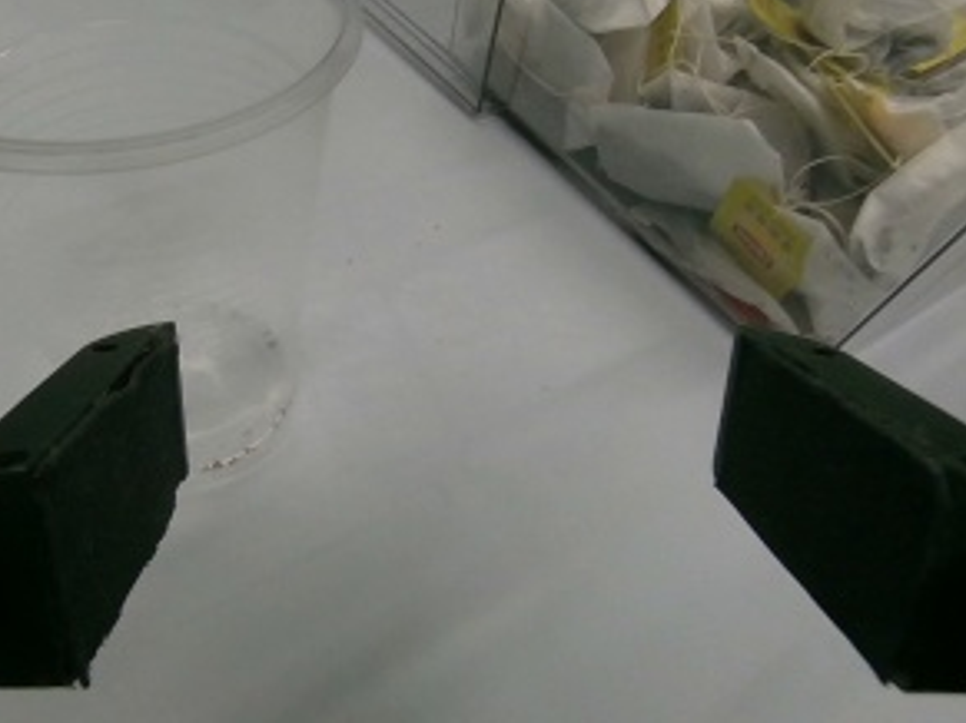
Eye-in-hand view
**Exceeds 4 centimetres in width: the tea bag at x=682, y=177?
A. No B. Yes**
A

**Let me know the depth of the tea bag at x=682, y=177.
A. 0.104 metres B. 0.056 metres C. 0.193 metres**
C

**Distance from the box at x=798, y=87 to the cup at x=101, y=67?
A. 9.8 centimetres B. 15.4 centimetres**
B

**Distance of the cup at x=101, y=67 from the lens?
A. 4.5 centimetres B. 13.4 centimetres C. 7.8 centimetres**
B

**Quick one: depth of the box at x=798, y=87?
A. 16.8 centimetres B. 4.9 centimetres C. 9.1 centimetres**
A

